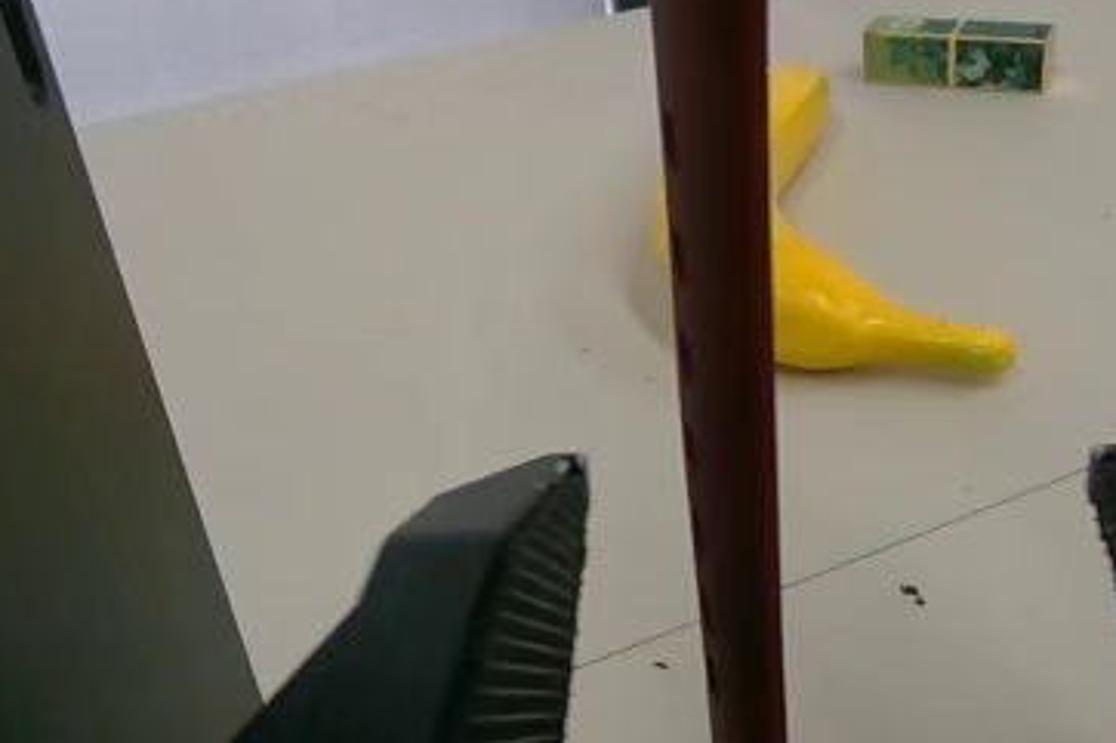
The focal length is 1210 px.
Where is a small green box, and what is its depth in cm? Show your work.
Pixel: (910, 50)
Endpoints: (864, 48), (1051, 58)
Size in pixels = sqrt((1051 - 864)^2 + (58 - 48)^2) = 187 px
Actual size ≈ 7.4 cm
Distance = focal length * actual size / size in pixels = 1210 * 7.4 / 187 = 47.9 cm
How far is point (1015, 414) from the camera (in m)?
0.284
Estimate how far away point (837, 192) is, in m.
0.397
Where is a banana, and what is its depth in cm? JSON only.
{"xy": [833, 319], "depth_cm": 29.1}
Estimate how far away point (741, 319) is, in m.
0.070
